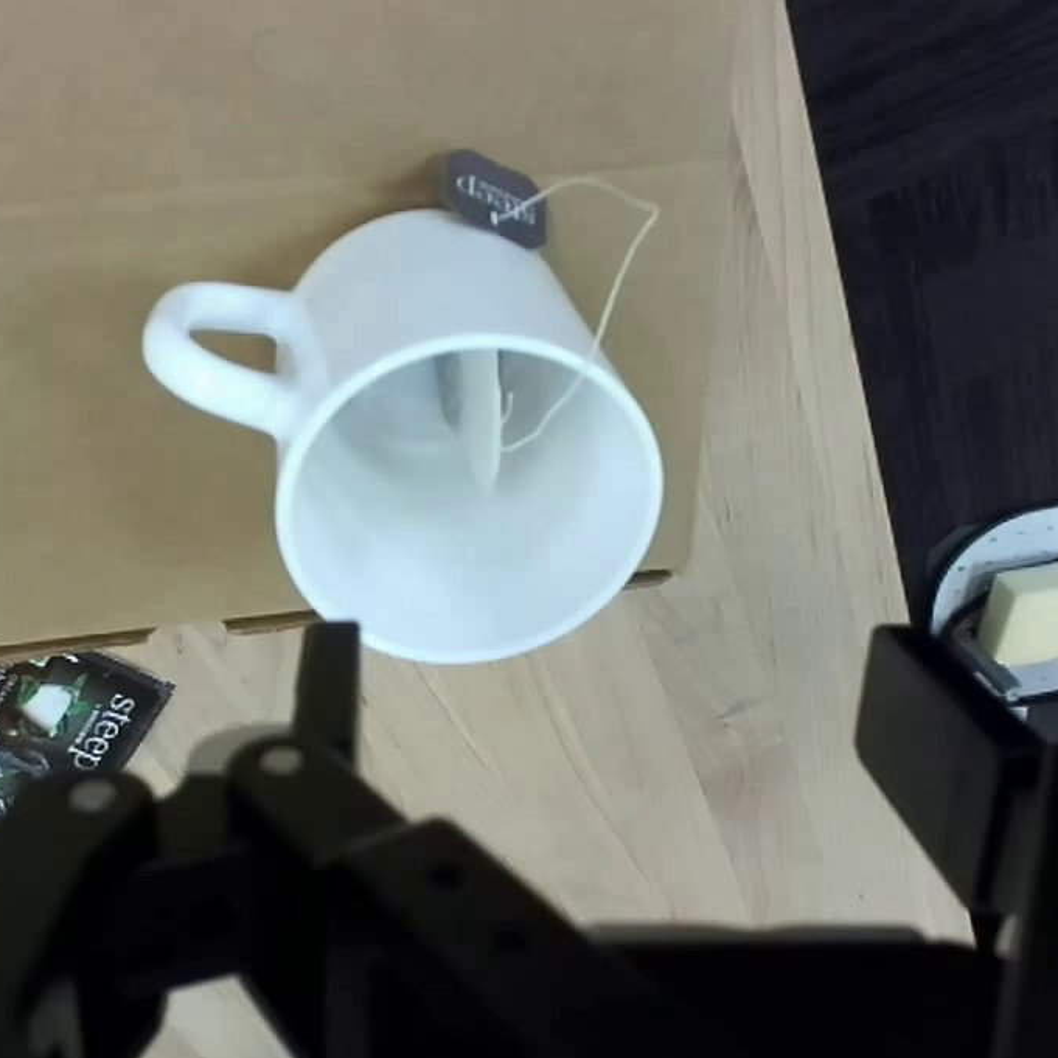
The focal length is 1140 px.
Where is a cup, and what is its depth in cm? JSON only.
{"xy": [452, 556], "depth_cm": 26.8}
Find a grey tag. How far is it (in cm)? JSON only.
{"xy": [487, 188], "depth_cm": 27.4}
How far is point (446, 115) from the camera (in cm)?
27.3
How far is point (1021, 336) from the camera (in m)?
1.435
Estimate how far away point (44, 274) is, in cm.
28.4
